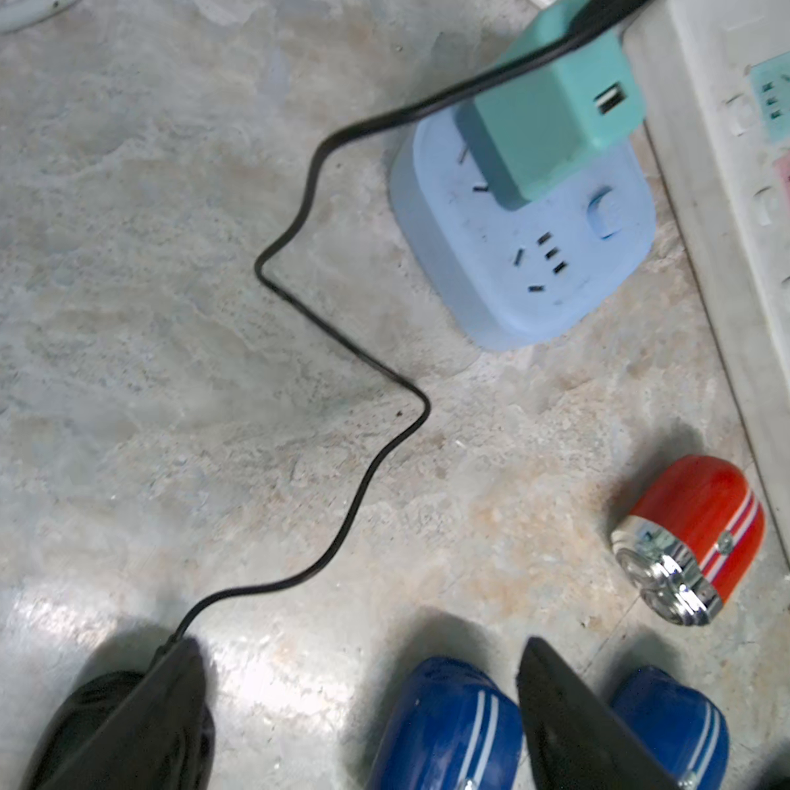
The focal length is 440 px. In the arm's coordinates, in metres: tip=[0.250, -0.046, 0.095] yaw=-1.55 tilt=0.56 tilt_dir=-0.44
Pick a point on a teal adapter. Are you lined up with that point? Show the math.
Teal adapter: pixel (552, 118)
Spot straight below the gripper: (302, 543)
Offset right in the image ≈ 0.062 m
Offset up in the image ≈ 0.130 m
Image right, in the arm's axes = (cos(yaw), sin(yaw)) = (cos(-1.55), sin(-1.55)) = (0.021, -1.000)
Image up, in the arm's axes = (-sin(yaw), cos(yaw)) = (1.000, 0.021)
Move = offset right × image right + offset up × image up = 0.062 × (0.021, -1.000) + 0.130 × (1.000, 0.021) = (0.131, -0.059) m
Goal = tip + move = (0.250, -0.046) + (0.131, -0.059) = (0.381, -0.105) m
Length of the move = √(0.131² + (-0.059)²) = 0.144 m
Lined up (within 0.02 m)? 0.144 ≥ 0.02, so no
